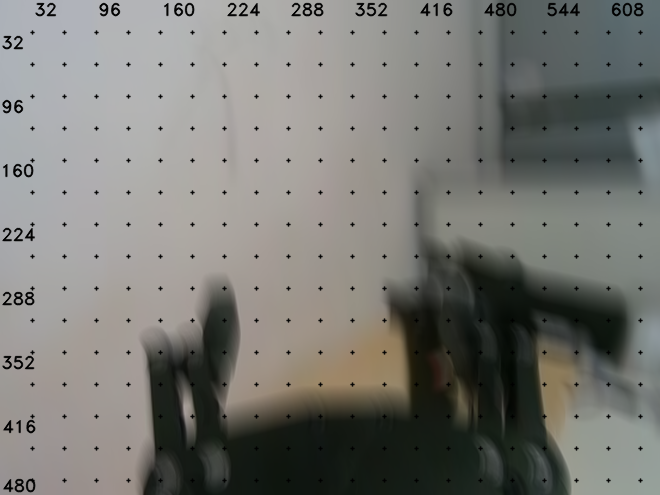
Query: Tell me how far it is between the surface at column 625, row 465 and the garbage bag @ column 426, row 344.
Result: About 27.2 cm, straight-line.
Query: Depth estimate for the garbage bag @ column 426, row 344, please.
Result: About 40.6 cm from the camera.
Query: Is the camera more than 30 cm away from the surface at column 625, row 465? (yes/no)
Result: Yes.
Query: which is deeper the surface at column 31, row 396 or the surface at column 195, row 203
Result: The surface at column 195, row 203 sits farther back.
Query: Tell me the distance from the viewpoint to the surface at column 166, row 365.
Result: The camera is 14.8 cm from the surface at column 166, row 365.
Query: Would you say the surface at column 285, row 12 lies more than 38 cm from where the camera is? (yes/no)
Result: Yes.
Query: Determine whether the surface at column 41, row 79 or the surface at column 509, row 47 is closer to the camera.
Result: The surface at column 41, row 79 is closest.
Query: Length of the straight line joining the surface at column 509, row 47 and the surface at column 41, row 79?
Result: Approximately 94.3 cm.
